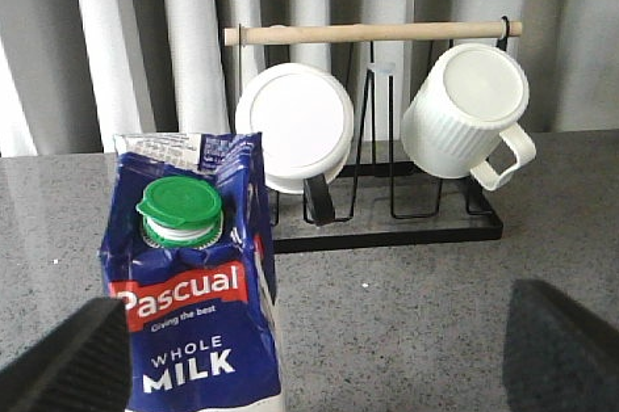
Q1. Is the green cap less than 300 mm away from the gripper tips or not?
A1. yes

